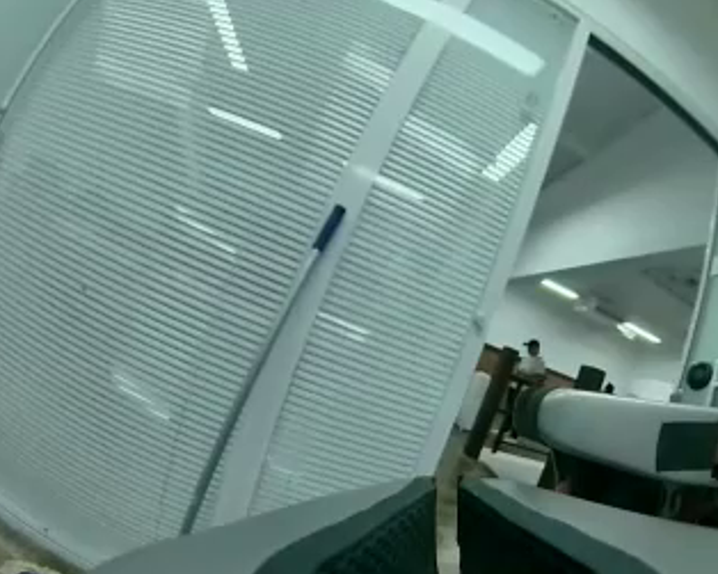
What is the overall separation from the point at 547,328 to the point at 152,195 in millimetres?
4794

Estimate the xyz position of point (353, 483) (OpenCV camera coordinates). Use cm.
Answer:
(-3.1, 52.7, 85.8)

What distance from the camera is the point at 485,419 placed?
134.27 inches

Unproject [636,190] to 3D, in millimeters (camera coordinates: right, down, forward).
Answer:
(2200, -830, 2184)

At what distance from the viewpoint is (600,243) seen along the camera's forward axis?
2505 millimetres

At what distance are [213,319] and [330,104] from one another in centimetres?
65.1

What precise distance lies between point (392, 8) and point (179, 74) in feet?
2.190

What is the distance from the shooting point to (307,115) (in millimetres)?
916

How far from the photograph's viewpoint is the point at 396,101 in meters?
0.922

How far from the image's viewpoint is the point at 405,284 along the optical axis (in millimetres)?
898

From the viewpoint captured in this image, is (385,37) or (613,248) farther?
(613,248)

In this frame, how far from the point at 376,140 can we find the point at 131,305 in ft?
2.571

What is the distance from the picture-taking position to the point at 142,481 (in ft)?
2.782

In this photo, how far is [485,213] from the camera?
913 mm

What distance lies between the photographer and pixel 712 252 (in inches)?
38.08

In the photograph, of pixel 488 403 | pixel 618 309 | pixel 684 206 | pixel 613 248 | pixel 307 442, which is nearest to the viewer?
pixel 307 442

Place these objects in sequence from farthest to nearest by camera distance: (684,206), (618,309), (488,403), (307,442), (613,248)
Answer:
(618,309), (488,403), (613,248), (684,206), (307,442)

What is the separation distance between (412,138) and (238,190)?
0.487 m

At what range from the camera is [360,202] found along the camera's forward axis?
2.970ft

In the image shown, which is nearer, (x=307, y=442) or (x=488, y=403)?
(x=307, y=442)

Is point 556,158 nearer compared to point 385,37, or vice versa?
point 385,37

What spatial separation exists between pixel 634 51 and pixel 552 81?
1.614 feet

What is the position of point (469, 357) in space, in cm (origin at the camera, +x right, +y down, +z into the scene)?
(29.5, 19.2, 88.0)
